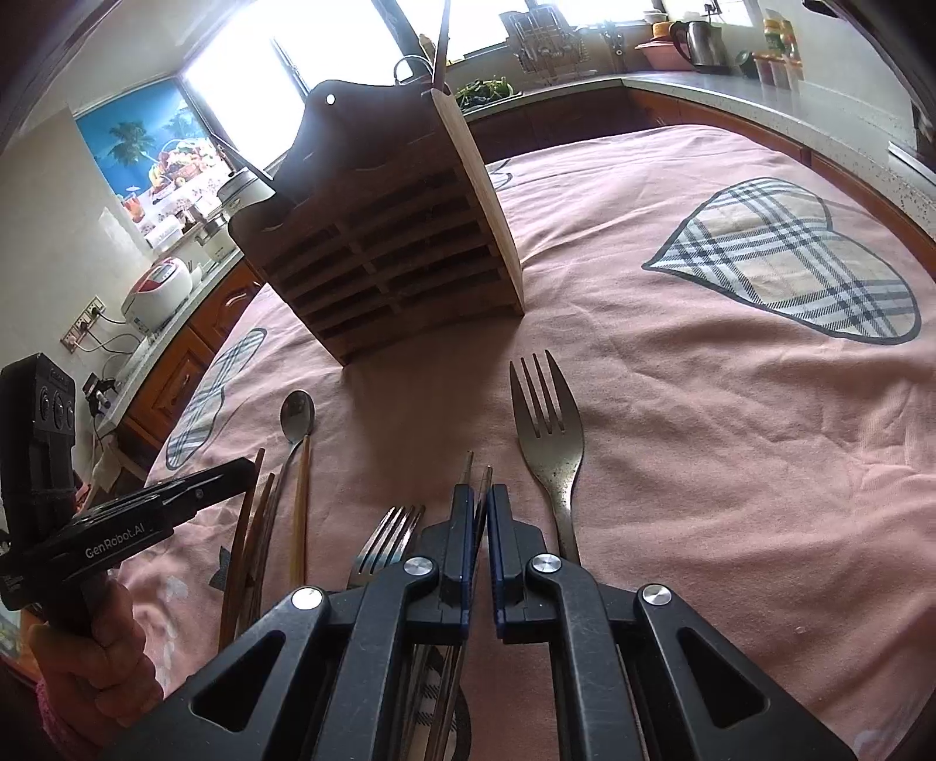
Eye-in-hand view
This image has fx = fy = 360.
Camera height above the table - 12.6 centimeters
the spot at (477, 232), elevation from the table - 5.6 centimeters
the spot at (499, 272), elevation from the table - 2.8 centimeters
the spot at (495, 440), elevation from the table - 0.0 centimeters
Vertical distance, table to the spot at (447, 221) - 6.8 centimeters
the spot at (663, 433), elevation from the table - 0.0 centimeters
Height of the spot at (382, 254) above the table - 6.5 centimeters
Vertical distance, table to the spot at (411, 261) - 5.3 centimeters
